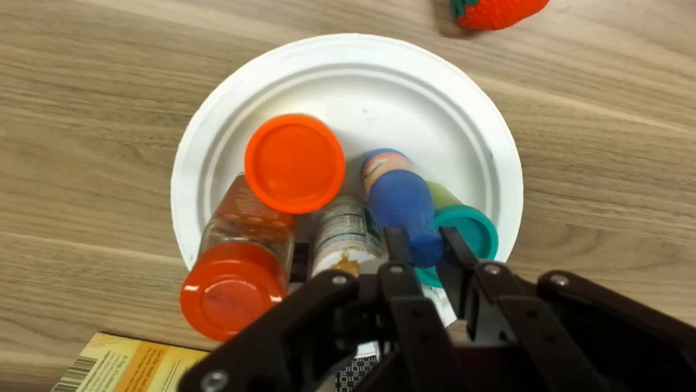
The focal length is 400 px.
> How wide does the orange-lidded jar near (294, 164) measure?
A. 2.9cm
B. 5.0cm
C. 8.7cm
B
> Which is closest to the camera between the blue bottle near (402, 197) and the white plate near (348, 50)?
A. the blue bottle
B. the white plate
A
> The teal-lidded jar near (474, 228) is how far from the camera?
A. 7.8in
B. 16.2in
A
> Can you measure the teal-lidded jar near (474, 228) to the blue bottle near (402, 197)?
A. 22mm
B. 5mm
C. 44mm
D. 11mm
C
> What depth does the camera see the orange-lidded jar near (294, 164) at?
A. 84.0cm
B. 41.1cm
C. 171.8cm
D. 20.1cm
D
